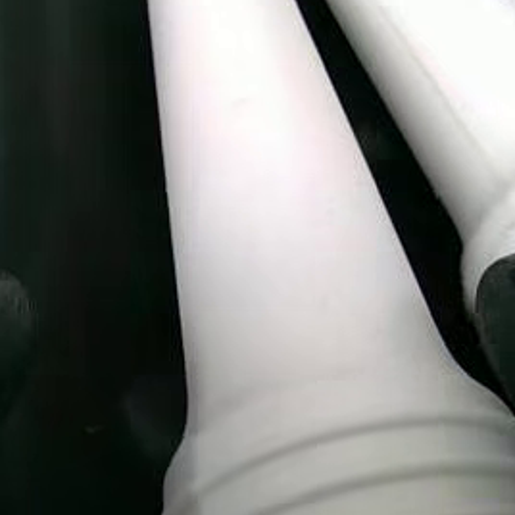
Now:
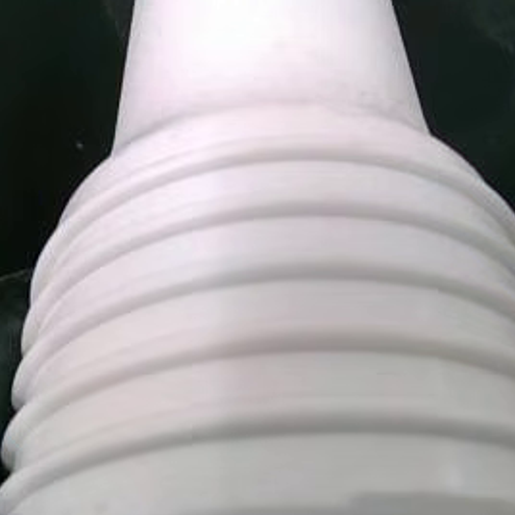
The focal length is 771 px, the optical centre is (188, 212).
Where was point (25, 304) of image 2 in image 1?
on the gripper
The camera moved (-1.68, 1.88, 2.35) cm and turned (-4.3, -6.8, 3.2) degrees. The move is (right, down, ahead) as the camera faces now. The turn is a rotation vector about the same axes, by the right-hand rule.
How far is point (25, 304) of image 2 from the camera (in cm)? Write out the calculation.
In image 1: it moves with the camera, so can't triangulate
Depth: about 7.7 cm
